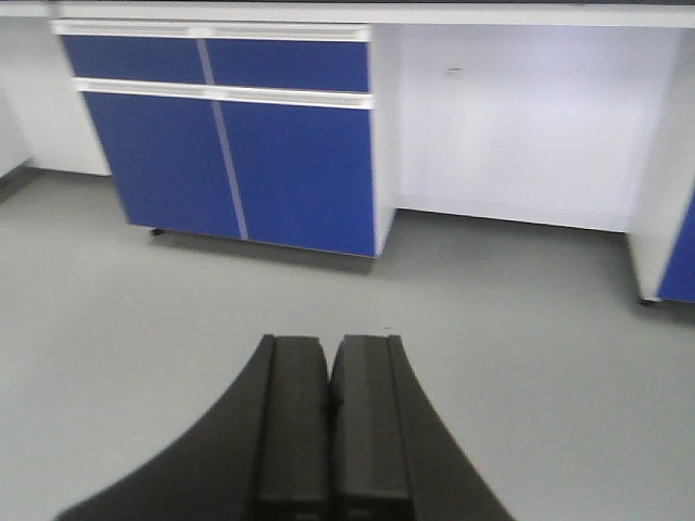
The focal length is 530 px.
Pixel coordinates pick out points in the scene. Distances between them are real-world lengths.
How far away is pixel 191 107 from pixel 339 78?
0.399 metres

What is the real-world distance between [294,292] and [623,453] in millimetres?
830

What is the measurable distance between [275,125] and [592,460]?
0.961 m

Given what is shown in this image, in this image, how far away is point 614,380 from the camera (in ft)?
3.921

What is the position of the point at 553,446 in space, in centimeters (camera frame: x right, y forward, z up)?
(43.6, 108.2, -42.3)

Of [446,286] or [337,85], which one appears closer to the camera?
[337,85]

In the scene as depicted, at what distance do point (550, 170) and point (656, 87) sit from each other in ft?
1.020

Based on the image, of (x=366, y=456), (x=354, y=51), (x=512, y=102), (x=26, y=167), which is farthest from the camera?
(x=26, y=167)

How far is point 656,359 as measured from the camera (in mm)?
1232

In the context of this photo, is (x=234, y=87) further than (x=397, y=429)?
Yes

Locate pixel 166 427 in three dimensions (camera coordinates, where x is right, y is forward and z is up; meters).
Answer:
(-0.370, 1.186, -0.421)

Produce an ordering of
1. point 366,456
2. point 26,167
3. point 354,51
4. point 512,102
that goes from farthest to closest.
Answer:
point 26,167
point 512,102
point 354,51
point 366,456

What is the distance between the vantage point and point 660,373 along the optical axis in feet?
3.947

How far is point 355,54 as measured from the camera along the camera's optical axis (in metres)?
1.083

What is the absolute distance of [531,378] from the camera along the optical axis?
120.9 cm

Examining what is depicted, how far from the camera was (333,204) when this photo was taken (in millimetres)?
1357

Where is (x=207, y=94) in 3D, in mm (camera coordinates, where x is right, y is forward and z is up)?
(-302, 1280, 335)

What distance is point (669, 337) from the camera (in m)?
1.271

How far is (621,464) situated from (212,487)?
1201 millimetres

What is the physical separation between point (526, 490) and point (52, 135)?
74.87 inches

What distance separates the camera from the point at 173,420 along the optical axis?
1193mm

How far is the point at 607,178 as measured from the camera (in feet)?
4.619

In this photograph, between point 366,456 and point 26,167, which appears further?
point 26,167
